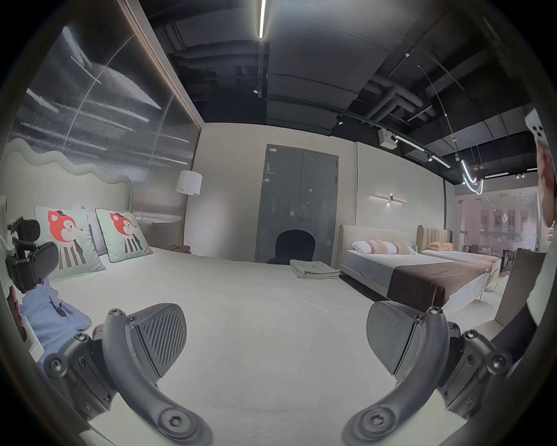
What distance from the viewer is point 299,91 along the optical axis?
1.883m

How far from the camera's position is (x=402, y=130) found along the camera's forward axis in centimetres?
308.8

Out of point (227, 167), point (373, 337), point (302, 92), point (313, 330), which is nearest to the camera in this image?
point (373, 337)

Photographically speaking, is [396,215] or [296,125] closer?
[296,125]

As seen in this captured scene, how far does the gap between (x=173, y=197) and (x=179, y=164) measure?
55.8 centimetres

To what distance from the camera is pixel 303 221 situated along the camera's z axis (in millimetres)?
2972

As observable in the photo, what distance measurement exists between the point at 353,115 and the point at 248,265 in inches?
108.78

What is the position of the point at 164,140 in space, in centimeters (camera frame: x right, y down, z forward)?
(-157.4, -114.4, 172.2)

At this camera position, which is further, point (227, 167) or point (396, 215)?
point (396, 215)

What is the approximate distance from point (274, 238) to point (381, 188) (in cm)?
254.2

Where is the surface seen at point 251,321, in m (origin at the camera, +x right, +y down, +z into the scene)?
(-0.088, 0.322, 0.479)

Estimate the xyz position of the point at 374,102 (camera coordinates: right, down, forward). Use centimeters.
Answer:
(201.1, -255.9, 246.4)

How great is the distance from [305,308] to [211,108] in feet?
12.892

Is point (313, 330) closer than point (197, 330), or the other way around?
point (197, 330)

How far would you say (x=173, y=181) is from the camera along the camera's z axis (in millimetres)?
2180

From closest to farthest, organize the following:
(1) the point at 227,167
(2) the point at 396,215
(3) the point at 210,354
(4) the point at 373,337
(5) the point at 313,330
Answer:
(4) the point at 373,337, (3) the point at 210,354, (5) the point at 313,330, (1) the point at 227,167, (2) the point at 396,215

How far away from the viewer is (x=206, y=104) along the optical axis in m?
2.819

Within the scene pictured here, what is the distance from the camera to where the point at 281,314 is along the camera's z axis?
553mm

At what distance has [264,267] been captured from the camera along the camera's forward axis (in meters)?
1.191

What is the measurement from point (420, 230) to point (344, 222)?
227.2 centimetres

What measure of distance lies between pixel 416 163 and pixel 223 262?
5044 millimetres

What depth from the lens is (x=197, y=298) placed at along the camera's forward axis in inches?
22.54

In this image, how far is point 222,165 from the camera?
9.236ft
